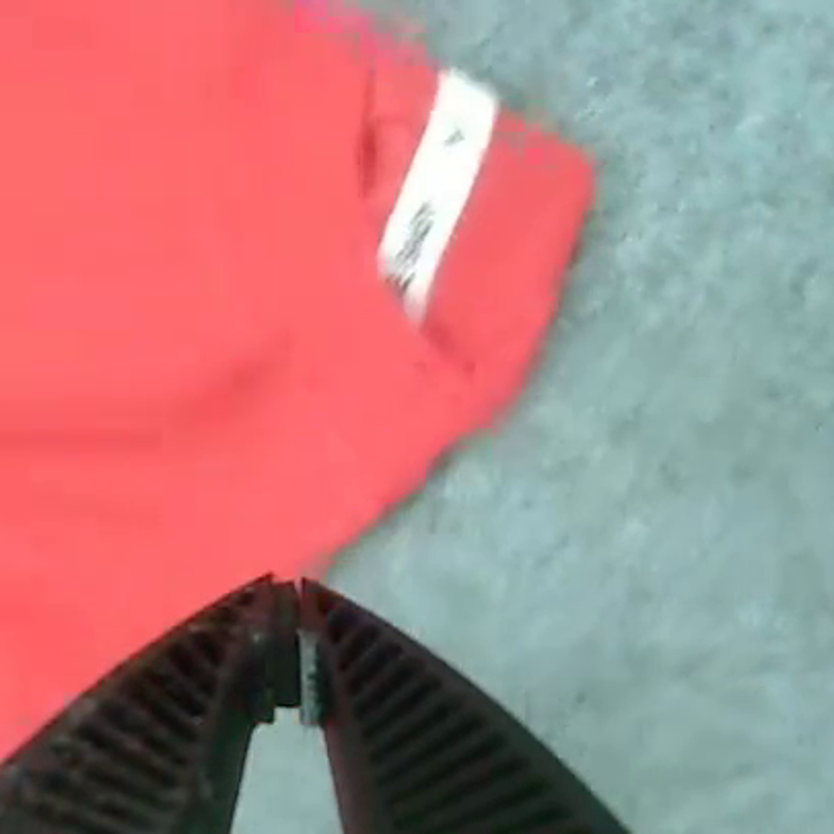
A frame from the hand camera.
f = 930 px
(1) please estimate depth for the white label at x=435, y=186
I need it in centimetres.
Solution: 17 centimetres
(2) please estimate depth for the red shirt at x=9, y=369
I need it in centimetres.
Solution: 18 centimetres
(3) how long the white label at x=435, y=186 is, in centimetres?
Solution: 4 centimetres
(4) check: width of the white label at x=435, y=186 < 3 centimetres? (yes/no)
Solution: yes
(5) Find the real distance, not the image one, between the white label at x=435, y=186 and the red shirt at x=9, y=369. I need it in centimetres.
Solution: 9 centimetres
